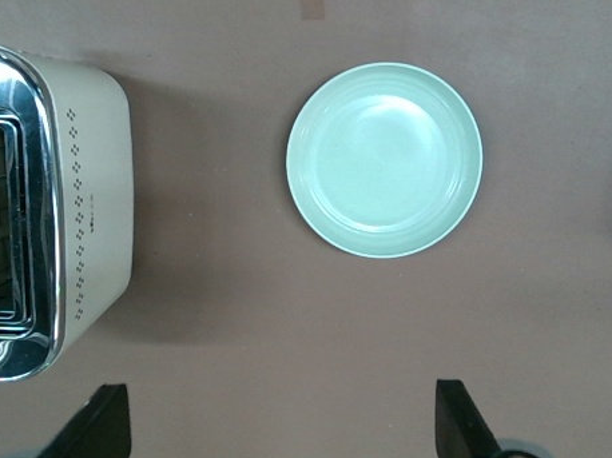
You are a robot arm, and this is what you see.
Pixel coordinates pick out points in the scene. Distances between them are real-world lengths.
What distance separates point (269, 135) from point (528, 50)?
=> Approx. 284 millimeters
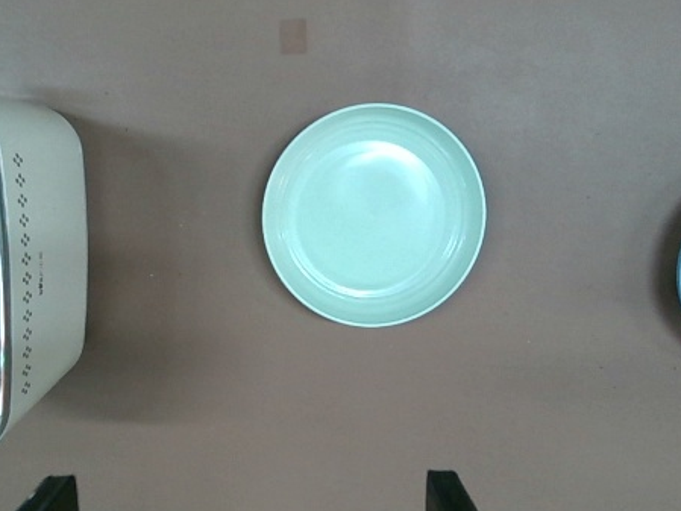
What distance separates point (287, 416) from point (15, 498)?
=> Approx. 285 millimeters
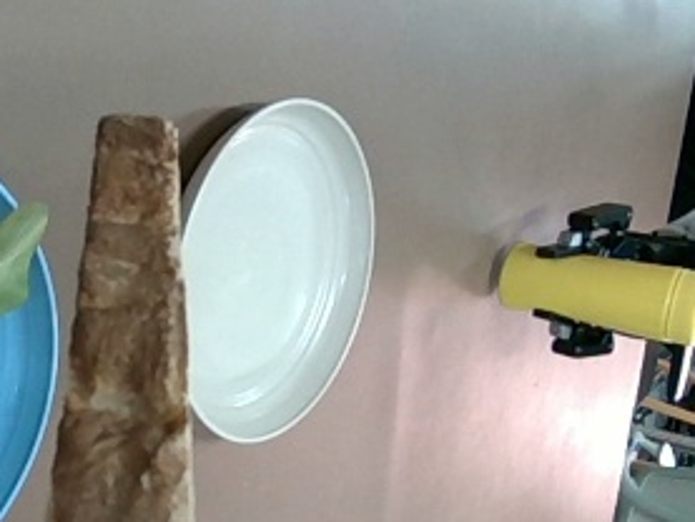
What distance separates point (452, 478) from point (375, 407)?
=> Approx. 213 millimeters
